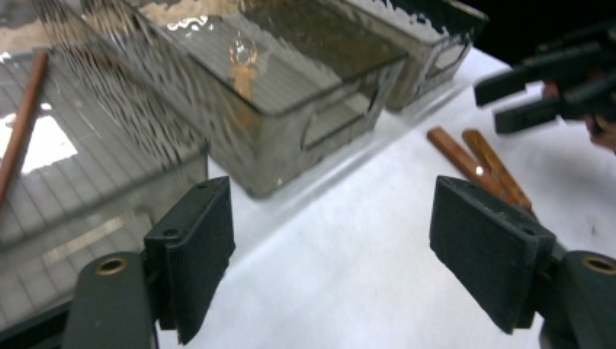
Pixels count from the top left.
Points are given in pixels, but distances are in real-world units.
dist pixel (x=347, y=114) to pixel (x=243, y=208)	15.0 cm
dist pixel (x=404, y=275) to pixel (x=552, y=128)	30.6 cm
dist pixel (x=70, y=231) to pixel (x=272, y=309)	10.6 cm
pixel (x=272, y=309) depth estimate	17.6 cm
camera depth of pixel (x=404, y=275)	20.5 cm
